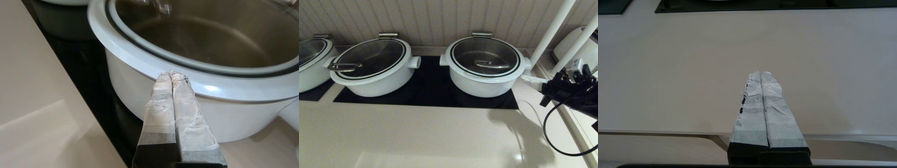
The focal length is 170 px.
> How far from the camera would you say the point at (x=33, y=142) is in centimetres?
22.7
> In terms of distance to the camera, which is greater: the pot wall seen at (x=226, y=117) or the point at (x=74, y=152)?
point at (x=74, y=152)
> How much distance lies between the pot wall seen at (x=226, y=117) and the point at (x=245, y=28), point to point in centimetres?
24.9
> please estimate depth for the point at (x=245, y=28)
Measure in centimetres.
34.8
